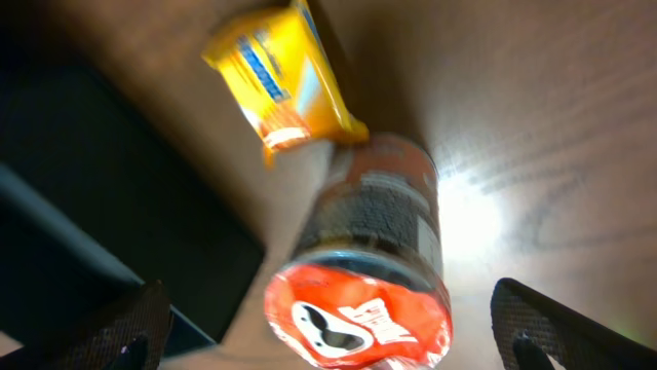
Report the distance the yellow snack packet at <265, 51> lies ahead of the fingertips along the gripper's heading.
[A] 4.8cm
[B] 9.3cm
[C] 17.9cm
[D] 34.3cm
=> [B]
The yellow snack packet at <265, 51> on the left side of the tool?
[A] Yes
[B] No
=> [A]
